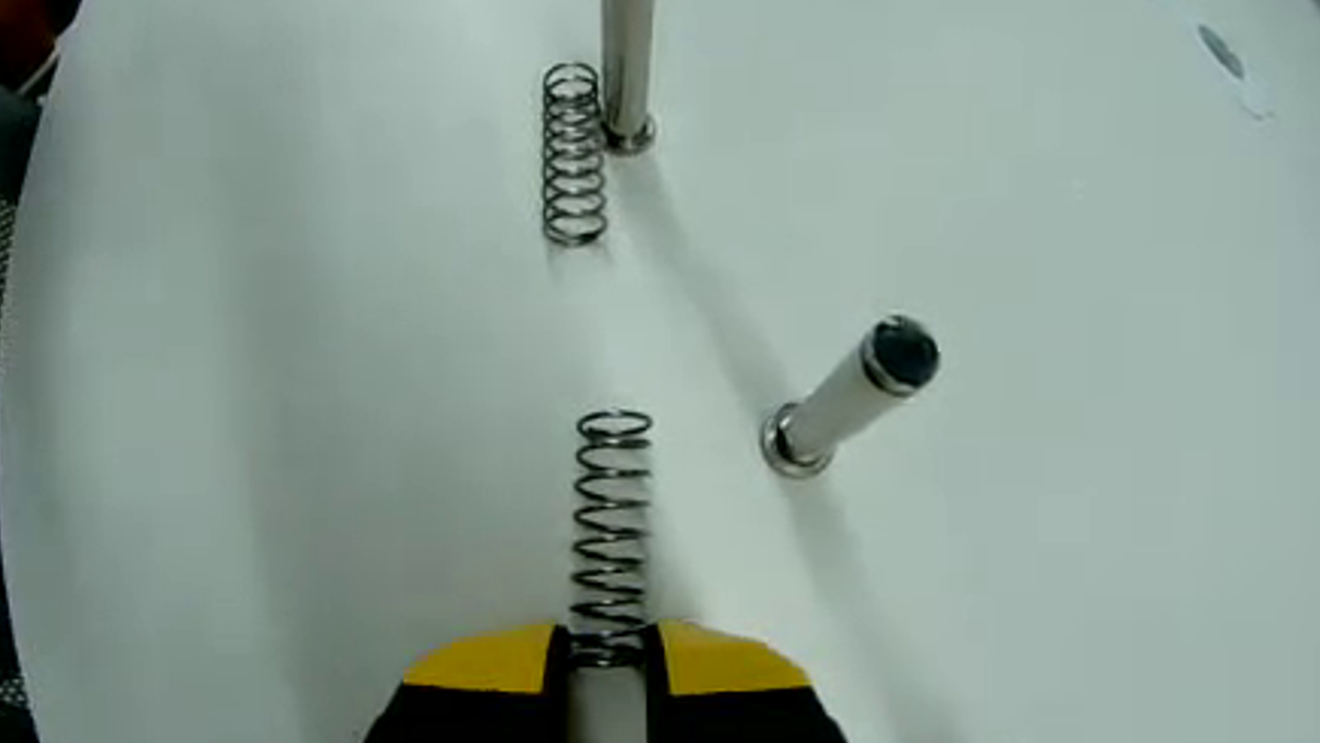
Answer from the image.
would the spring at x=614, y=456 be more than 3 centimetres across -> nope
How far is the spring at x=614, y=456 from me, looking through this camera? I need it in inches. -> 5
